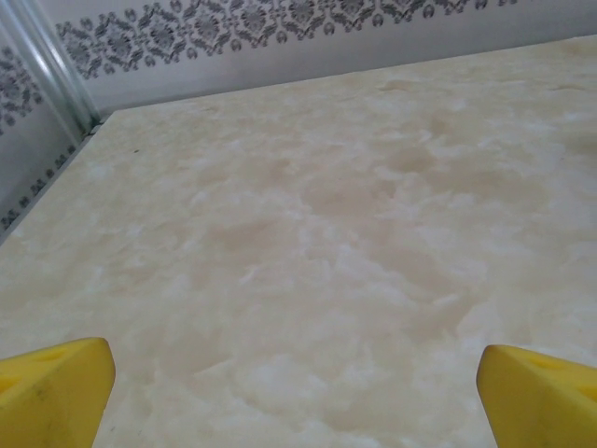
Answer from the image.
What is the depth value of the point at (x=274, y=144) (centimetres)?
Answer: 35.2 cm.
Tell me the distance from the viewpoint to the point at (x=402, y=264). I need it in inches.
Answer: 8.7 in.
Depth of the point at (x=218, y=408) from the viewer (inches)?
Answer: 7.0 in.
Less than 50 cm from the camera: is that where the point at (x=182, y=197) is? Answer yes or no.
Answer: Yes.
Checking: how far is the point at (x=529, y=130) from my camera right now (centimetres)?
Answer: 29.8 cm.
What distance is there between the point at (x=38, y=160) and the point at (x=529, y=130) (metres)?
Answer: 0.537 m.
